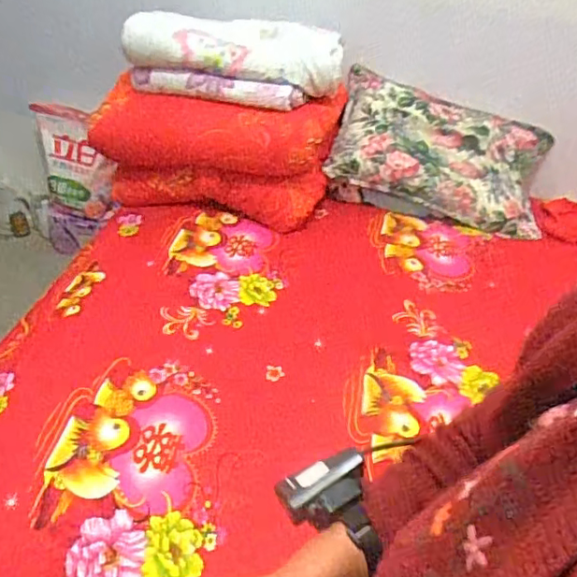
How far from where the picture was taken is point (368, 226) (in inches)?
57.26

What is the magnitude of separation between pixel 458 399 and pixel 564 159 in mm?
975

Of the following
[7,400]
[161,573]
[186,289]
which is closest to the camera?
[161,573]

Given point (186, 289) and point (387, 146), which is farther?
point (387, 146)

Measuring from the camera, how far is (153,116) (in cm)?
134.2

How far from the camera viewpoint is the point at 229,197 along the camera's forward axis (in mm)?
1412

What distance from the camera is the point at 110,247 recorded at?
1.350 metres

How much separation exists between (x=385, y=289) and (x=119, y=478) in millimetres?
719

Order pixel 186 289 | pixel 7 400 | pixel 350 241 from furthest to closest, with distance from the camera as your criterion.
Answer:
pixel 350 241 → pixel 186 289 → pixel 7 400

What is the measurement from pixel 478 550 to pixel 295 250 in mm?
1188

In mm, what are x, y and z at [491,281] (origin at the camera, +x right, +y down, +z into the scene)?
(510, -19, 1362)

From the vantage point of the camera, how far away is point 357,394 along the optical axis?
1033 mm

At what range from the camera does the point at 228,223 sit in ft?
4.684

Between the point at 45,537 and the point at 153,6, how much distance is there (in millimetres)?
1175

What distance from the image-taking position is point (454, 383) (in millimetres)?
1087

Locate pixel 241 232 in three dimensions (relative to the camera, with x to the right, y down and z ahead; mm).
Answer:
(-122, -146, 1409)

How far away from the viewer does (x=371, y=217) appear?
1.484m

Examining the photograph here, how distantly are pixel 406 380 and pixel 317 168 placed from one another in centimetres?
63.2

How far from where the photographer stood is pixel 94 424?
946mm

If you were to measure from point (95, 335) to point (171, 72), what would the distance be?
63.5 centimetres

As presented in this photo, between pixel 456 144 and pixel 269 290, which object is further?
pixel 456 144

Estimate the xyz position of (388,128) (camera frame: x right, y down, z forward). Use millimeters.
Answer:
(273, -436, 1477)

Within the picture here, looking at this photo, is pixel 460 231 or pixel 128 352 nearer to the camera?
pixel 128 352
